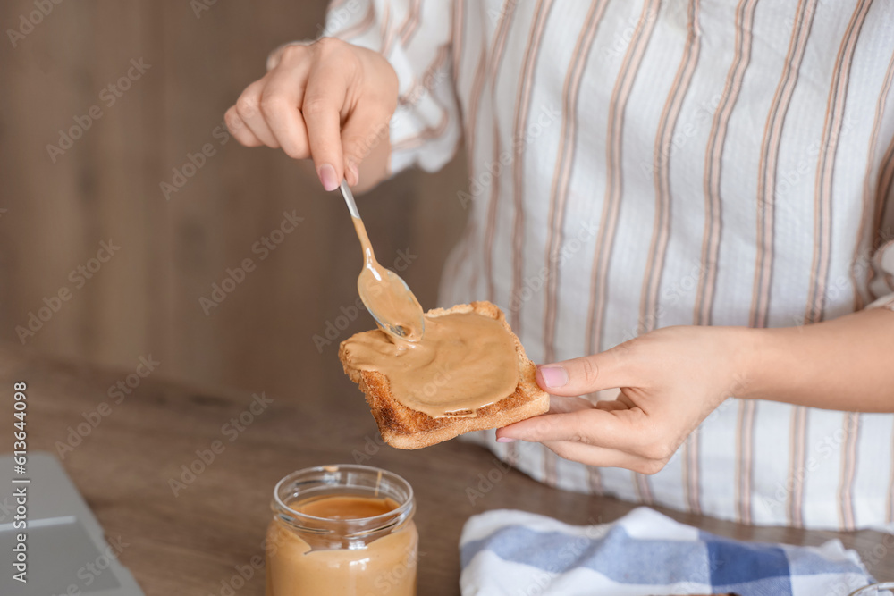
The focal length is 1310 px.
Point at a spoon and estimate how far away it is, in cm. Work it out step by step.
Pixel: (383, 288)
Edge pixels: (342, 180), (414, 341)
Apparent size = √((414 − 342)² + (341 − 180)²) = 176 px
True size ≈ 10.0 cm
Distance = focal length × true size / apparent size = 1310 × 10.0 / 176 = 74.4 cm
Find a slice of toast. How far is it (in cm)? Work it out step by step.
Pixel: (447, 427)
Edge pixels: (370, 407), (536, 382)
Apparent size = √((536 − 370)² + (407 − 382)²) = 168 px
True size ≈ 9.0 cm
Distance = focal length × true size / apparent size = 1310 × 9.0 / 168 = 70.2 cm
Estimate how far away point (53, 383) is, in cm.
98.6
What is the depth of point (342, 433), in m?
0.940
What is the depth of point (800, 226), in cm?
83.1
